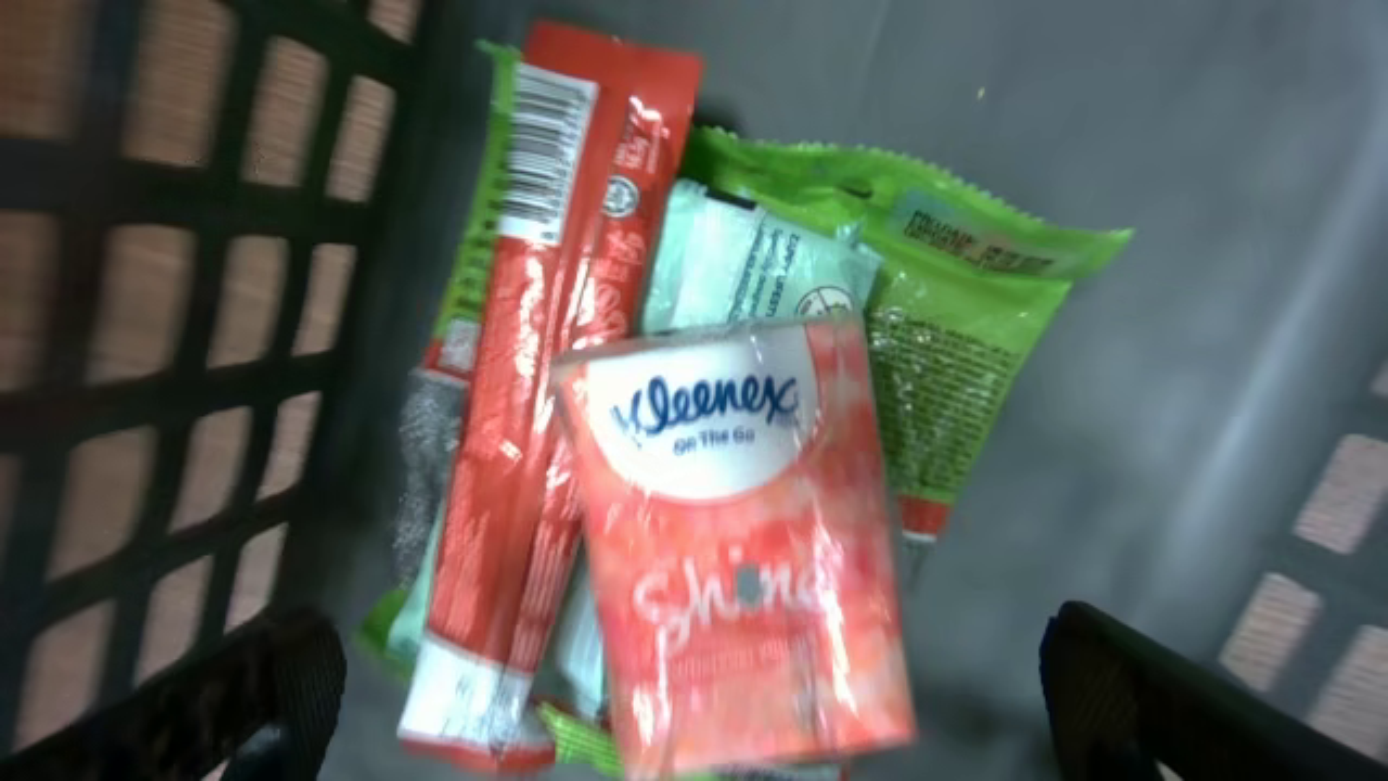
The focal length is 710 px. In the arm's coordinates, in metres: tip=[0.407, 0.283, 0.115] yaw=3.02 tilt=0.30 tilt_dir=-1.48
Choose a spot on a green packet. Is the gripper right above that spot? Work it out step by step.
Green packet: pixel (985, 263)
Where the gripper would land: (701, 570)
Offset right in the picture ≈ 0.062 m
Offset up in the picture ≈ 0.052 m
Picture right, in the arm's axes = (cos(yaw), sin(yaw)) = (cos(3.02), sin(3.02)) = (-0.993, 0.121)
Picture up, in the arm's axes = (-sin(yaw), cos(yaw)) = (-0.121, -0.993)
Move = offset right · picture right + offset up · picture up = 0.062 · (-0.993, 0.121) + 0.052 · (-0.121, -0.993) = (-0.068, -0.044) m
Goal = tip + move = (0.407, 0.283) + (-0.068, -0.044) = (0.339, 0.239) m
Length of the move = √((-0.068)² + (-0.044)²) = 0.081 m
Lined up (within 0.02 m)? 0.081 ≥ 0.02, so no
